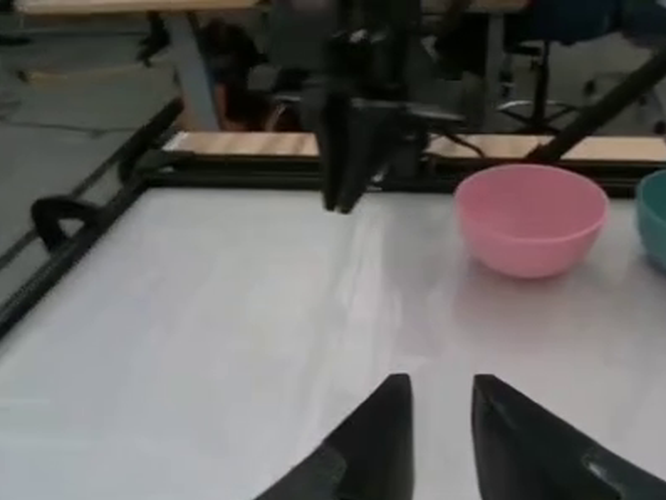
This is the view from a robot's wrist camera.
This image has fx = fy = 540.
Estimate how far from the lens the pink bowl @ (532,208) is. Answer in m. 0.599 m
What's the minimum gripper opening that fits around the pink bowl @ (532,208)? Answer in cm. 14.8 cm
